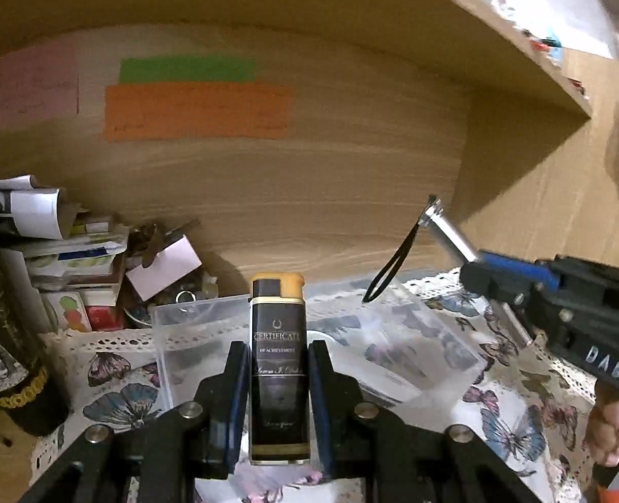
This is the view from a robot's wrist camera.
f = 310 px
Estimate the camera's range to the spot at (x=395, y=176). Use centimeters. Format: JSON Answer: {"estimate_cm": 44.4}
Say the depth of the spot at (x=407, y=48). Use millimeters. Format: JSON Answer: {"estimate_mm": 286}
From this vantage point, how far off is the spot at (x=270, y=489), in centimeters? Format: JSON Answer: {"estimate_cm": 18.3}
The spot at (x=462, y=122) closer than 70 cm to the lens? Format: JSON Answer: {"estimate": true}
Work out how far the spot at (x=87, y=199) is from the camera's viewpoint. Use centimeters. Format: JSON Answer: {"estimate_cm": 27.6}
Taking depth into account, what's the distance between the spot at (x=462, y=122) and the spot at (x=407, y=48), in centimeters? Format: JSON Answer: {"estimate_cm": 21.7}
